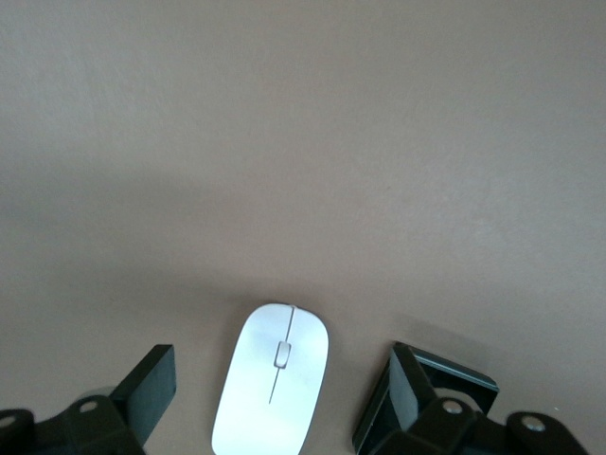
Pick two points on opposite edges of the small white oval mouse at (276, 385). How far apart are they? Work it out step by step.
Real size ≈ 5.5 cm
Opposite edges: (227, 372), (317, 397)
Size in pixels = √((317 - 227)² + (397 - 372)²) = 93 px
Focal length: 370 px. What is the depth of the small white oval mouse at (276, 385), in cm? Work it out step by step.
Distance from the camera = focal length · real size / size in pixels = 370 · 5.5 / 93 = 21.9 cm
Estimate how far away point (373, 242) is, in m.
0.234
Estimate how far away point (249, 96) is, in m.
0.222
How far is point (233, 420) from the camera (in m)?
0.215
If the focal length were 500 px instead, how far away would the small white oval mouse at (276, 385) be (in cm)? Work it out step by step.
Distance from the camera = focal length · real size / size in pixels = 500 · 5.5 / 93 = 29.6 cm
